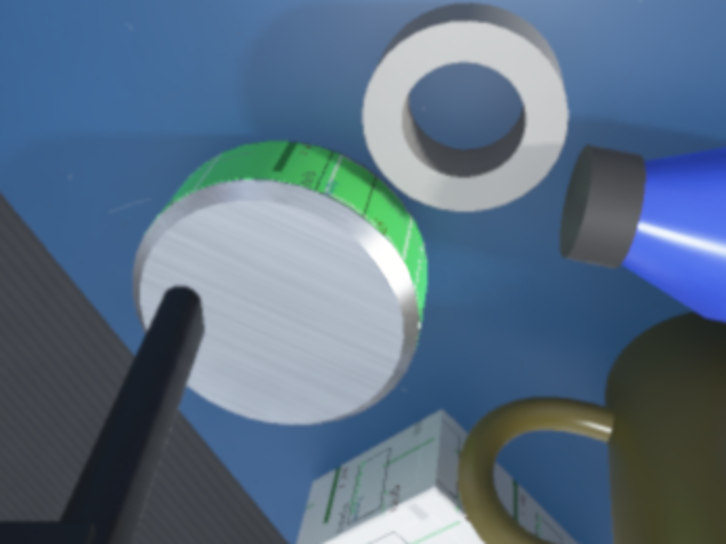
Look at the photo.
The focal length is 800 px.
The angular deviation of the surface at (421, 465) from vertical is 0 deg.
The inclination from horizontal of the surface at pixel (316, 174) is 90 deg.
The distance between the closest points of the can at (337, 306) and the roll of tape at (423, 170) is 0.008m.
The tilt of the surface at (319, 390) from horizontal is 0 deg.
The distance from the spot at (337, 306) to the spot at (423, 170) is 0.044m.
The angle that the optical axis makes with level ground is 56 deg.
